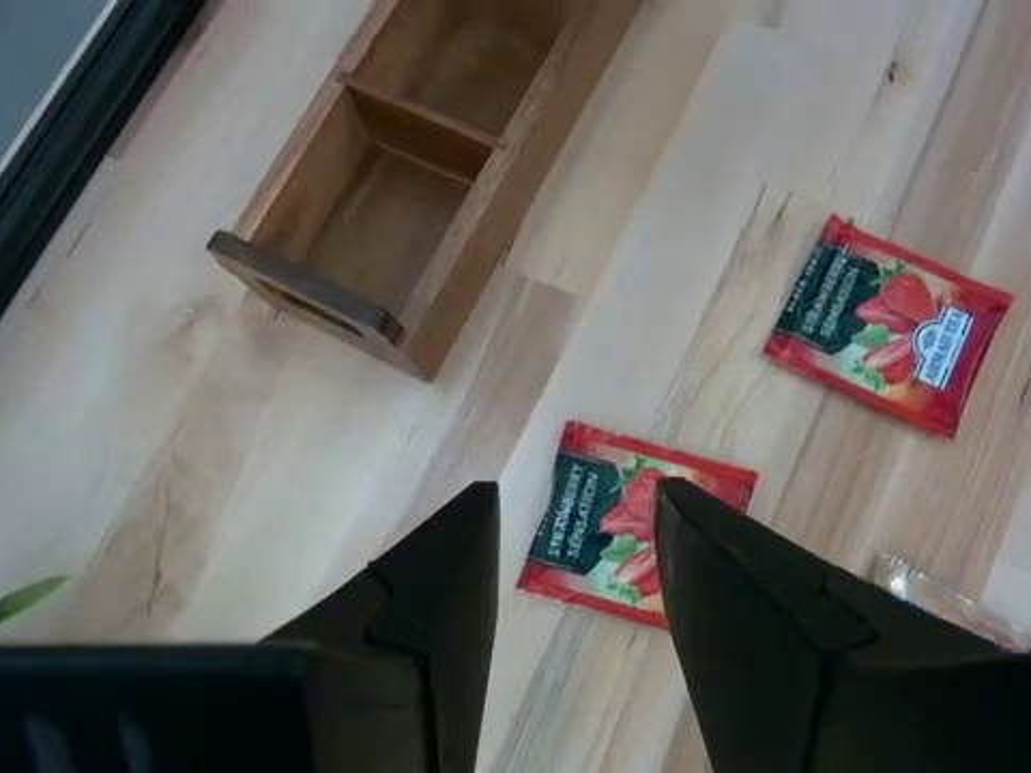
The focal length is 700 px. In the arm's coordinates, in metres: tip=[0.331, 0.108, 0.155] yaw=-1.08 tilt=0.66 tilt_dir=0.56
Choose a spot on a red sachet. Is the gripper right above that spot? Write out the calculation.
Red sachet: at (623, 522)
Where the gripper would land: (570, 575)
Error right in the image: about 0.020 m
Error up in the image: about 0.018 m
Image right, in the arm's axes = (cos(yaw), sin(yaw)) = (cos(-1.08), sin(-1.08)) = (0.471, -0.882)
Image up, in the arm's axes = (-sin(yaw), cos(yaw)) = (0.882, 0.471)
Move = error right * image right + error up * image up = 0.020 * (0.471, -0.882) + 0.018 * (0.882, 0.471) = (0.025, -0.009) m
Goal = tip + move = (0.331, 0.108) + (0.025, -0.009) = (0.356, 0.099) m
Distance to move = sqrt(0.025^2 + (-0.009)^2) = 0.027 m
Lined up (within 0.02 m)? 0.027 >= 0.02, so no
